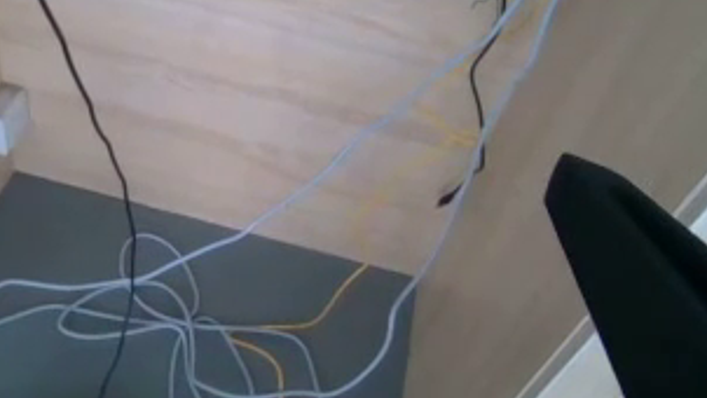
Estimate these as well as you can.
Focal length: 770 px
1. How far does the camera sit from the point at x=167, y=392?
1.106 m
2. Looking at this photo, what's the depth of the point at x=293, y=392?
1.086 m
3. How far is the point at x=277, y=36 away from the point at x=90, y=122?
0.352 m
4. How far is the point at x=90, y=122 from where the picture was taken?
1.165 m
5. Compute the norm of the vector from the point at x=563, y=141 to the point at x=29, y=228.
0.834 m
6. How much farther off is the point at x=29, y=228 than the point at x=563, y=141?
0.379 m
7. How far does the camera sit from the point at x=277, y=36?
1.025 m
8. What's the range from the camera to the point at x=120, y=195?
1.283 m
